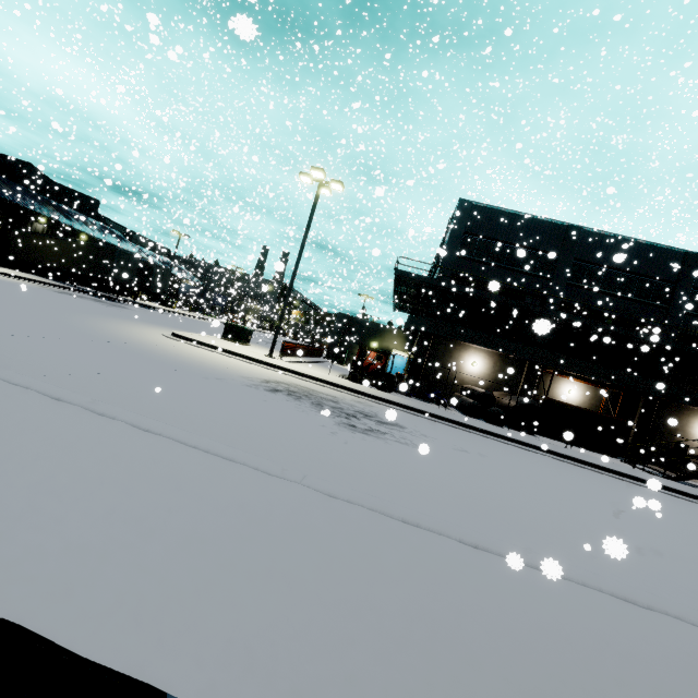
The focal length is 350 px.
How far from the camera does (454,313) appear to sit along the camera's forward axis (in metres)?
26.4

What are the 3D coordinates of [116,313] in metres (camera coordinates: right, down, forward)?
(-13.83, -2.11, 20.73)

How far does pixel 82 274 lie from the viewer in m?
29.7

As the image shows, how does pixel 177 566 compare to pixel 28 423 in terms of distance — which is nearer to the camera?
pixel 177 566

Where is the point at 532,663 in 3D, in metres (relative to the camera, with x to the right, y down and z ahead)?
(1.22, 2.10, 2.32)

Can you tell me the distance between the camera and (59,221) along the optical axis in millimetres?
33406

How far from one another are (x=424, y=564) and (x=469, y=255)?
26.4m

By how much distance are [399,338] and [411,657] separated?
33087mm

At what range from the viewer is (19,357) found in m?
6.65

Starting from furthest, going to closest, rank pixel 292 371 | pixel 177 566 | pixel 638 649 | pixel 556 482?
pixel 292 371, pixel 556 482, pixel 638 649, pixel 177 566

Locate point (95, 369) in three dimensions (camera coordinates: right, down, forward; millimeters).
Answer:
(-5353, 426, 7367)

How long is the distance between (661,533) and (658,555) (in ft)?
6.90

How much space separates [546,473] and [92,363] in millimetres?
12500

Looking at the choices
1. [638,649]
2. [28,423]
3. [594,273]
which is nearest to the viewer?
[638,649]

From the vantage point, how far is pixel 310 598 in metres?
2.31

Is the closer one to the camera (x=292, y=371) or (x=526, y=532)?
(x=526, y=532)

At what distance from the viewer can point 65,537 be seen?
2.22 meters

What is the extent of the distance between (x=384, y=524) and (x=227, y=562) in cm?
178

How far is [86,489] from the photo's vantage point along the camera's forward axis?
2.76m

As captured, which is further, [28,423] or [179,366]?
[179,366]

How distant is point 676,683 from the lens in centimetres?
253

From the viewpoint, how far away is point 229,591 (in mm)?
2170

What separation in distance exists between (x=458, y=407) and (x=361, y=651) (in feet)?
70.1
